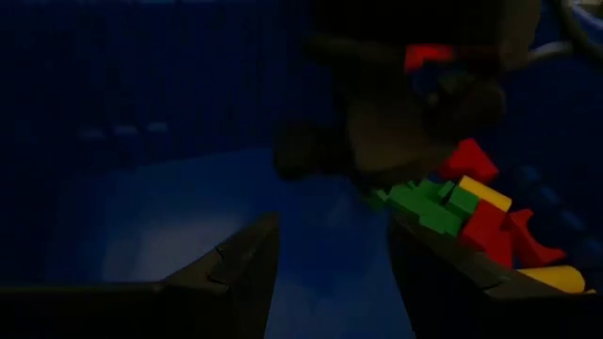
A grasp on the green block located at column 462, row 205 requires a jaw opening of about 3.0 cm.
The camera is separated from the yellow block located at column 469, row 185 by 37.6 cm.
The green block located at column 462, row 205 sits 35.7 cm from the camera.
